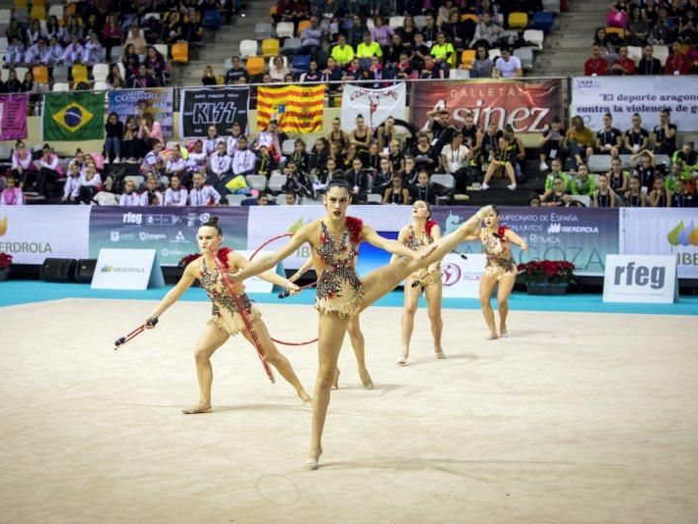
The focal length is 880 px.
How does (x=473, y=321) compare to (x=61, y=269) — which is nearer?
(x=473, y=321)

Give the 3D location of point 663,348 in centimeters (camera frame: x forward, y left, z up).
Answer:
(1188, -420, -116)

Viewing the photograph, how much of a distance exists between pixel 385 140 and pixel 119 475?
17469 millimetres

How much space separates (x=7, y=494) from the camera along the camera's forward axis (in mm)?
5713

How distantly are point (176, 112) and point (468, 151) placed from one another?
908 centimetres

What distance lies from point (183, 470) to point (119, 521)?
1.11m

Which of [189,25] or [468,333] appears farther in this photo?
[189,25]

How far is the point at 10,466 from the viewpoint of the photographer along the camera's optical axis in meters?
6.38

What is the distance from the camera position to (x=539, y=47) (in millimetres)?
25452

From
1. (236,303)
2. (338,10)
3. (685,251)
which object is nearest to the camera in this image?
(236,303)

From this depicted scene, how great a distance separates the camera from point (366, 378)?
30.4 ft

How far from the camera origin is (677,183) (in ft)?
63.9

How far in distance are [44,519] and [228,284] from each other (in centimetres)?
305

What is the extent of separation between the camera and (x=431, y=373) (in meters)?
10.2

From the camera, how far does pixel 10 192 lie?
79.2ft

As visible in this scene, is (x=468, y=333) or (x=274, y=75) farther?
(x=274, y=75)

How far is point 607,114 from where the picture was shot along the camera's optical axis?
21.4 m

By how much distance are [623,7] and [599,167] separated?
623 cm

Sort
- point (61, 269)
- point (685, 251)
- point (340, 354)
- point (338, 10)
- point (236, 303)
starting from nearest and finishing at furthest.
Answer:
point (236, 303)
point (340, 354)
point (685, 251)
point (61, 269)
point (338, 10)

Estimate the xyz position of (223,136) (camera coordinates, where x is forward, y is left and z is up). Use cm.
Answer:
(2494, 357, 354)

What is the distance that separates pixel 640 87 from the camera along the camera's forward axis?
71.4 ft

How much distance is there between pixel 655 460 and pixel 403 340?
15.5 feet

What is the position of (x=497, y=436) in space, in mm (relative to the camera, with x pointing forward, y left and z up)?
(7263, -1217, -1426)
